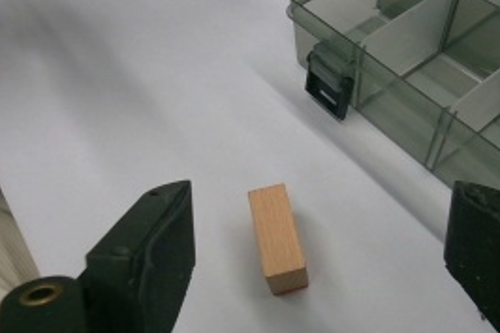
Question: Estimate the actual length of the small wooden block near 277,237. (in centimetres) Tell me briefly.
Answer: In real life, the small wooden block near 277,237 is about 4.2 cm long.

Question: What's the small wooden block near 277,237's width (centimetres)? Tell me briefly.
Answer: The breadth of the small wooden block near 277,237 is about 1.4 cm.

